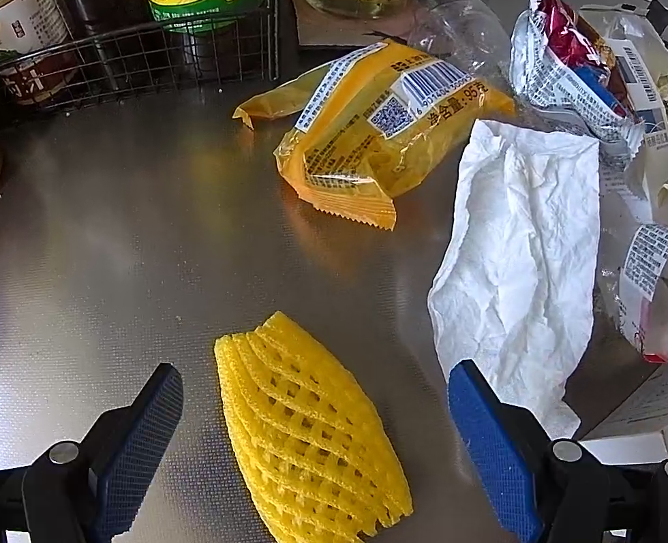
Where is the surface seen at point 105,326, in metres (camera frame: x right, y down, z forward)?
(-0.099, 0.025, 0.162)

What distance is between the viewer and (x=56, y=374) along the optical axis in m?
0.15

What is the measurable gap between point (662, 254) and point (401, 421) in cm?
12.0

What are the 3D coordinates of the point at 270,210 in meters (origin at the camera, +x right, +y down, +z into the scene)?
(-0.030, -0.029, 0.193)

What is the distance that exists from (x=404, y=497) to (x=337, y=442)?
35 millimetres

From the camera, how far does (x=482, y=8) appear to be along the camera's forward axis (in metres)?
0.19

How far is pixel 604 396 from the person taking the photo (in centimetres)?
17.2

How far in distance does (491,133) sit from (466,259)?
48mm

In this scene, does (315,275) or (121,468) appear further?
(315,275)

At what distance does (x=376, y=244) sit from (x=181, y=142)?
115mm

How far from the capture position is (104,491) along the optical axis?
59 millimetres

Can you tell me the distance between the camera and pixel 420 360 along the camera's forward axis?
0.564ft

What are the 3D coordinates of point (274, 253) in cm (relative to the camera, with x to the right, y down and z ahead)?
(-2.6, -0.8, 18.4)

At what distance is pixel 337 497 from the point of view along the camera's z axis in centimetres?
11.6

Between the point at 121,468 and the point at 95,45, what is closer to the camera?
the point at 121,468

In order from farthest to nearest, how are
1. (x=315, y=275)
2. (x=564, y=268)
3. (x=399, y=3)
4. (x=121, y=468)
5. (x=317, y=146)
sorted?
(x=399, y=3), (x=315, y=275), (x=317, y=146), (x=564, y=268), (x=121, y=468)

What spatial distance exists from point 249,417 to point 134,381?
64 millimetres

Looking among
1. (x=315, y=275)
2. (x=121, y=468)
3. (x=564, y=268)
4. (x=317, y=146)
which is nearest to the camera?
(x=121, y=468)

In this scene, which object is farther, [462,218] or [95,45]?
[95,45]

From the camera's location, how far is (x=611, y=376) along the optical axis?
17.6cm

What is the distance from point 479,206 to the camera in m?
0.14

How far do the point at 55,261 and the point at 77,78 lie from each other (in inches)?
4.43

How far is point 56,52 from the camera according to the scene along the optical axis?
0.17 meters
